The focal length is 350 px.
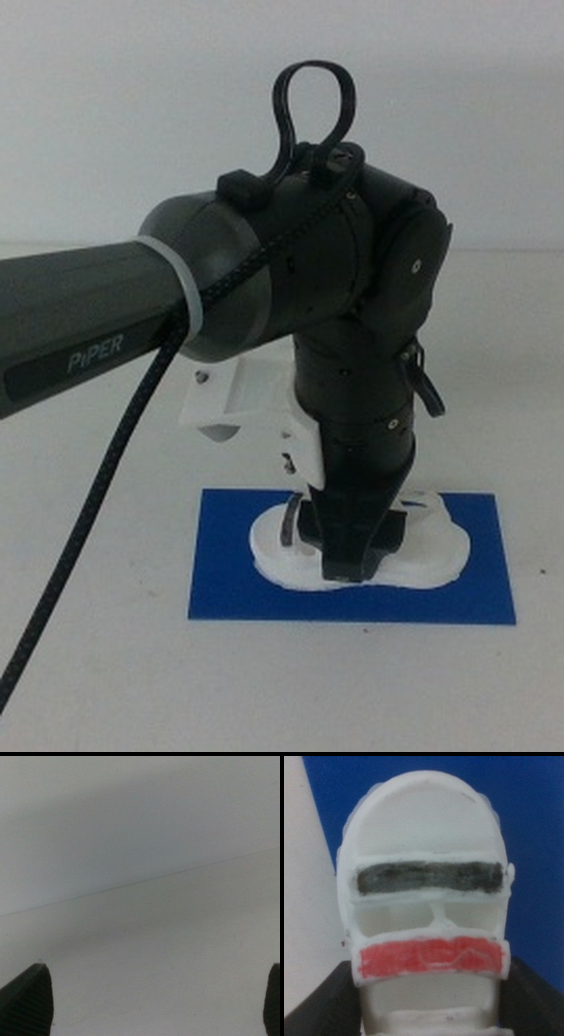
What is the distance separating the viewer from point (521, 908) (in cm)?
16.1

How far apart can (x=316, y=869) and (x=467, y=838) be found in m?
0.071

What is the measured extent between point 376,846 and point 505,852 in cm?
6.9

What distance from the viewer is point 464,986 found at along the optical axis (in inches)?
3.94

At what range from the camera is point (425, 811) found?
0.104m

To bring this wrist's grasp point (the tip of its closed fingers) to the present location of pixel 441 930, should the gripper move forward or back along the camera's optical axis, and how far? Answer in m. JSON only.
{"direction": "back", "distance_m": 0.019}

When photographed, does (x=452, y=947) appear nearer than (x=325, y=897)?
Yes

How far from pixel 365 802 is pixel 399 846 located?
0.022 meters

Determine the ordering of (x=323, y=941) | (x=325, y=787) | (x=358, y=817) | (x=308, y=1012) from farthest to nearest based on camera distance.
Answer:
(x=323, y=941) > (x=325, y=787) > (x=358, y=817) > (x=308, y=1012)

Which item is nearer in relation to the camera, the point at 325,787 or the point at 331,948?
the point at 325,787

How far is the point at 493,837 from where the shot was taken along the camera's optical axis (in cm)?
10.7

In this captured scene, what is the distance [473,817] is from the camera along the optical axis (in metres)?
0.106

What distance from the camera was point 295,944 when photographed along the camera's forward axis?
159 mm

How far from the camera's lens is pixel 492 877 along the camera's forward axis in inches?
4.03

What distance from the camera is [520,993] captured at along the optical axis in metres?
0.096

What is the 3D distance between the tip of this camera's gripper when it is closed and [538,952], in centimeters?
7.3

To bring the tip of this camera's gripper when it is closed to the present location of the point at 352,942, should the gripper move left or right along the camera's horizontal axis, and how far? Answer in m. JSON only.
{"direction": "left", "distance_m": 0.025}

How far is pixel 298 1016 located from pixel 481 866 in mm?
62

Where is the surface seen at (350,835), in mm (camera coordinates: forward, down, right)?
(110, -19, -23)

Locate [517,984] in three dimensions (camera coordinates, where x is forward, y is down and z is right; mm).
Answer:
(99, 25, 26)

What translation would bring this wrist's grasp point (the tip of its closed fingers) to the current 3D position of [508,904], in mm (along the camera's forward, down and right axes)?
(41, -25, 35)

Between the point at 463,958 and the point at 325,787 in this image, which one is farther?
the point at 325,787

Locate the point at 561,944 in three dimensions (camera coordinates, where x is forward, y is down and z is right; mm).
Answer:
(170, 23, 66)

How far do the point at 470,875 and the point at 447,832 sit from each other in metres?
0.014

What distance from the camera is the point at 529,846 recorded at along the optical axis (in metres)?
0.150

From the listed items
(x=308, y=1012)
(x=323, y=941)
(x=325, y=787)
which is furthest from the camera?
(x=323, y=941)

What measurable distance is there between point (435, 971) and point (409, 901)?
21 millimetres
